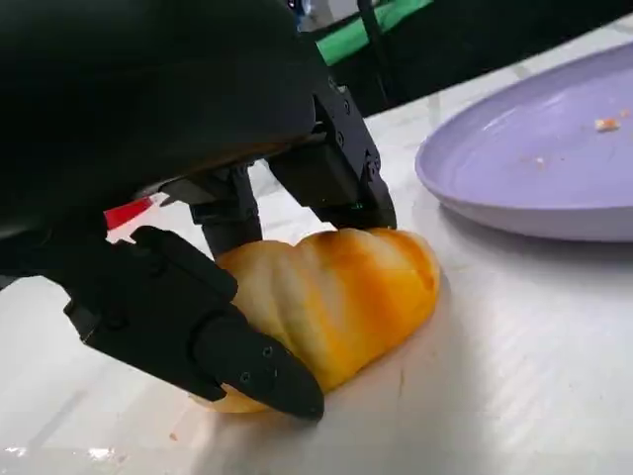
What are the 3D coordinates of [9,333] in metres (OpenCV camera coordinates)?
(-0.276, 0.084, 0.340)

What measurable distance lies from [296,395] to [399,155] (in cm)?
24.1

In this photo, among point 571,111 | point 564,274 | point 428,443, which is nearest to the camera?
point 428,443

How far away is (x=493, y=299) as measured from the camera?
137mm

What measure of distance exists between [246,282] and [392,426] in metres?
0.060

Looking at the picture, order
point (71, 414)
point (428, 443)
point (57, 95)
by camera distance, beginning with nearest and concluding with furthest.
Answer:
point (57, 95) < point (428, 443) < point (71, 414)

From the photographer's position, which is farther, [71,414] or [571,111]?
[571,111]

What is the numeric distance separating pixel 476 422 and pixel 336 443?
4.0 cm

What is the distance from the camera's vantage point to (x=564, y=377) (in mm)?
102

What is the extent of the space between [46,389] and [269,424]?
16.8 cm

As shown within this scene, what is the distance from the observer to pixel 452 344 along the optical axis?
0.128m

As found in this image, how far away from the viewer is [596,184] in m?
0.167

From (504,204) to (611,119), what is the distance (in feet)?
0.409

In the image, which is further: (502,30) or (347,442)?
(502,30)

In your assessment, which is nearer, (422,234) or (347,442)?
(347,442)

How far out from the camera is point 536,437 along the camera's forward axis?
3.65 inches

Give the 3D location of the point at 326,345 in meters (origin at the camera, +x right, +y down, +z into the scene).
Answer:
(0.002, 0.033, 0.121)

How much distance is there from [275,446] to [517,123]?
0.751 feet

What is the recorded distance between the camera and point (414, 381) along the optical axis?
122mm

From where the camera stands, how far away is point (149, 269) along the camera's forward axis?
0.085 meters

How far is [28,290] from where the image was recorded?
0.452 meters

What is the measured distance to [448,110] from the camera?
0.365m

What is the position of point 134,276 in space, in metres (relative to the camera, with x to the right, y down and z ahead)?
(-0.040, 0.008, 0.083)
